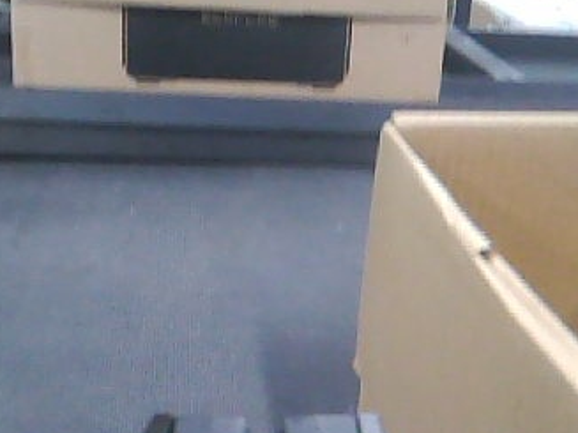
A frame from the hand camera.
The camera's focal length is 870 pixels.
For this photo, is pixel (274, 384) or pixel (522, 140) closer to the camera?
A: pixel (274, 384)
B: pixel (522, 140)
B: pixel (522, 140)
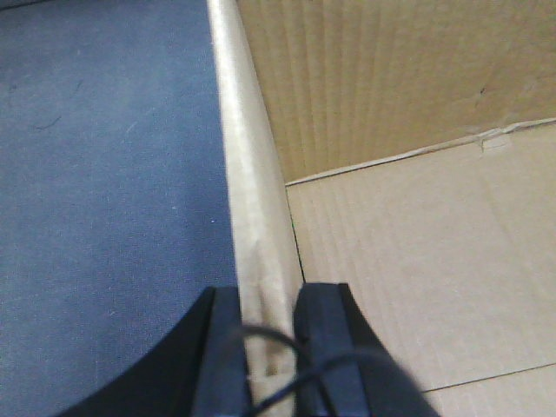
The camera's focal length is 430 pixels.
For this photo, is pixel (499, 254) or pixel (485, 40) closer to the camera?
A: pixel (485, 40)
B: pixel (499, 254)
A: pixel (485, 40)
